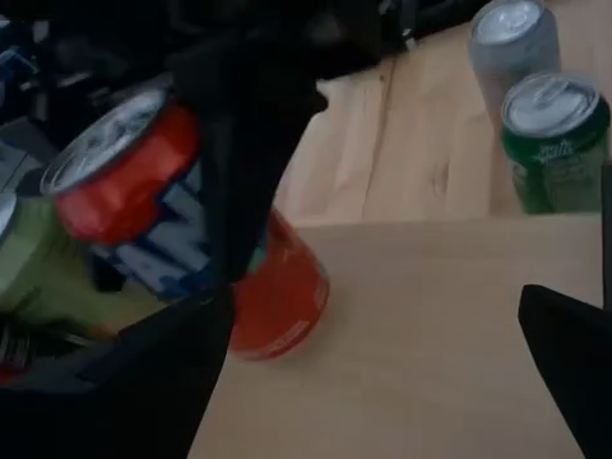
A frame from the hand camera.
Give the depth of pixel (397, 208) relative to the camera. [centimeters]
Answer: 41.9 centimeters
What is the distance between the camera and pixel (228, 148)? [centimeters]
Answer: 14.4 centimeters
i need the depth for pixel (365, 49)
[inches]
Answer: 5.8 inches
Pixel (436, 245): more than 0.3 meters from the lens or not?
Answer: no
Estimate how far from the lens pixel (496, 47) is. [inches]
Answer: 11.6 inches
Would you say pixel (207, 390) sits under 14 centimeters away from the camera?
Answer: yes
